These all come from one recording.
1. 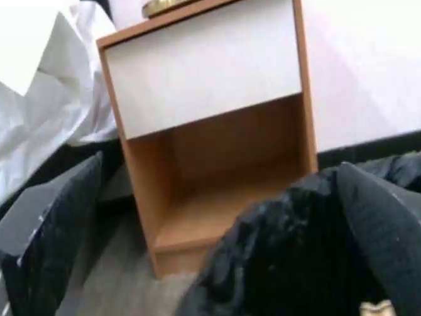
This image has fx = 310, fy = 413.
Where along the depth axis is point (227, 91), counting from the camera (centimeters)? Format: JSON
{"answer_cm": 58.7}
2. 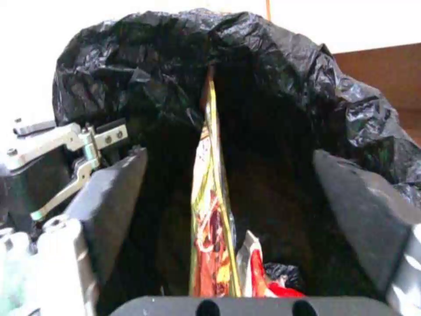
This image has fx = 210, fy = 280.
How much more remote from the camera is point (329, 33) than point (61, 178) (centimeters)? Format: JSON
{"answer_cm": 29.3}
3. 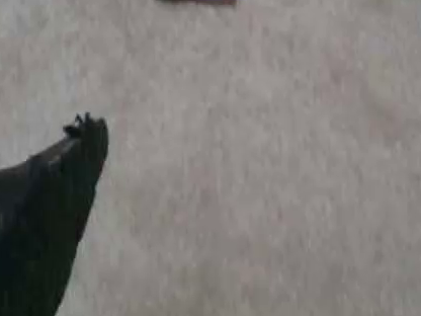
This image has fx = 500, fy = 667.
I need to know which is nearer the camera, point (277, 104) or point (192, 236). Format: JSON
{"answer": "point (192, 236)"}
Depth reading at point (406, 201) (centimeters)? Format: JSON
{"answer_cm": 32.5}
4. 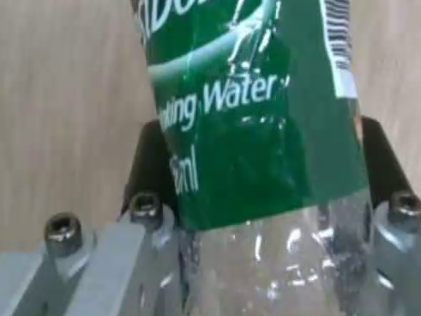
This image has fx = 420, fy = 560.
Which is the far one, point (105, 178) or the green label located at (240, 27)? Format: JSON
{"answer": "point (105, 178)"}
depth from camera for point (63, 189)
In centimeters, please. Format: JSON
{"answer_cm": 16.9}
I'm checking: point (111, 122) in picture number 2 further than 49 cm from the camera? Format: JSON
{"answer": false}
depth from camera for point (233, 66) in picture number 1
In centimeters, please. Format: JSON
{"answer_cm": 57.0}
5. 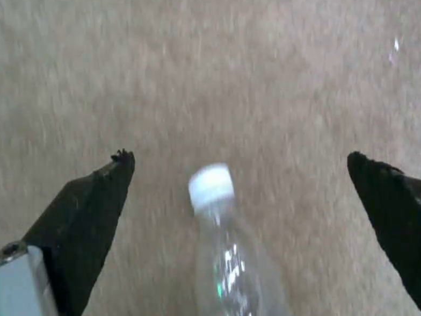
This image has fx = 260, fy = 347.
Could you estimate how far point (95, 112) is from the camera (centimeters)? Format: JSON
{"answer_cm": 19.8}
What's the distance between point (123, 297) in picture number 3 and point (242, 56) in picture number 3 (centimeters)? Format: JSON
{"answer_cm": 16.6}
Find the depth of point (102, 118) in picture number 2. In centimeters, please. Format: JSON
{"answer_cm": 19.2}
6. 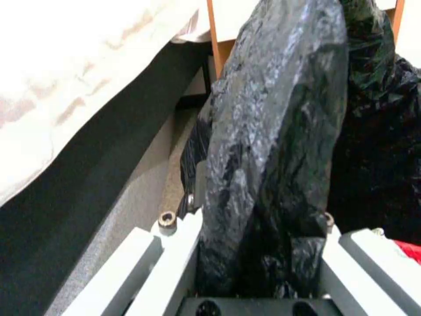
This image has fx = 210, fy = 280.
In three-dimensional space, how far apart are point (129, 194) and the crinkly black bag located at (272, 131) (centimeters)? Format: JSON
{"answer_cm": 36.2}
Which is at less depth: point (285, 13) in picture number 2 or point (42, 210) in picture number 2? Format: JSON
{"answer": "point (42, 210) in picture number 2"}
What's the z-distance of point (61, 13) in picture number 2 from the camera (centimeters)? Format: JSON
{"answer_cm": 35.8}
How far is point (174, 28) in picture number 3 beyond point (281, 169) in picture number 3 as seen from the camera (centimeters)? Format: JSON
{"answer_cm": 5.6}
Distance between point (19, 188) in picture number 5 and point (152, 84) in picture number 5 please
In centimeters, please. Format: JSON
{"answer_cm": 10.7}
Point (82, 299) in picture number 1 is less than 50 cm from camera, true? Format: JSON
{"answer": false}
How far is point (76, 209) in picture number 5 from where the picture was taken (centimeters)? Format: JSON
{"answer_cm": 8.1}
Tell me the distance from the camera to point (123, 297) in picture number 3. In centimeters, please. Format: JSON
{"answer_cm": 28.8}
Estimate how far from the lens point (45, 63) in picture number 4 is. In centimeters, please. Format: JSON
{"answer_cm": 17.6}
